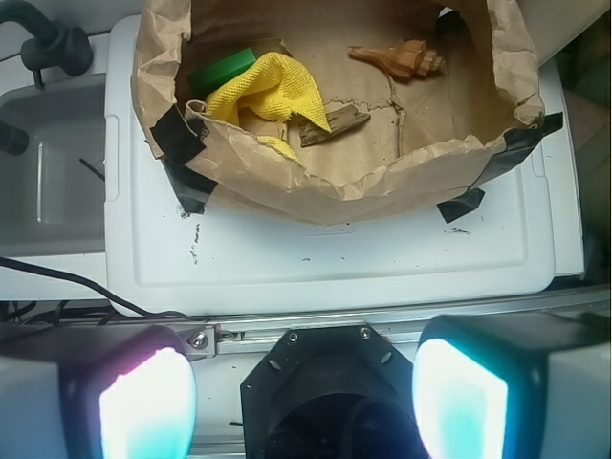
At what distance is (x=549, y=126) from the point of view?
166 mm

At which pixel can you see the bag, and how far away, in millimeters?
(363, 186), 156 millimeters

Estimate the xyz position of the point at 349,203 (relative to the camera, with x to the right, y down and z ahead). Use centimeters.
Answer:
(2.9, -1.6, 15.8)

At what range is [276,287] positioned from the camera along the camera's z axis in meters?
0.28

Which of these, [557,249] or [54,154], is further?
[54,154]

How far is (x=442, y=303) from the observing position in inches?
11.01

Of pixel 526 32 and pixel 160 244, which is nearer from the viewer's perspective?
pixel 526 32

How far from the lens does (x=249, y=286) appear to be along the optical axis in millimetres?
283

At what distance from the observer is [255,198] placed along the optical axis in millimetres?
182

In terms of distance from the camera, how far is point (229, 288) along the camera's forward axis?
28.3cm

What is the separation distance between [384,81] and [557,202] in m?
0.20

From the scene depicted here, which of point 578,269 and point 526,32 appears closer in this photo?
point 526,32

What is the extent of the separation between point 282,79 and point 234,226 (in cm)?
13.3

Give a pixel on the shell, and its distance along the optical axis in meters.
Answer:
[403, 60], 0.272 meters

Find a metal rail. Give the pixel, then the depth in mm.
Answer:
[382,321], 277 mm

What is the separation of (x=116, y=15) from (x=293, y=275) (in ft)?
1.07

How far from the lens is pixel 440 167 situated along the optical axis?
0.17 m

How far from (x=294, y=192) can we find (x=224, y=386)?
8.22 inches

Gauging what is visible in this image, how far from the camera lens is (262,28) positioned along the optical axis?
29.2 centimetres

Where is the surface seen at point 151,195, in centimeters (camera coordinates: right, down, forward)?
(-12.9, -3.6, 28.9)
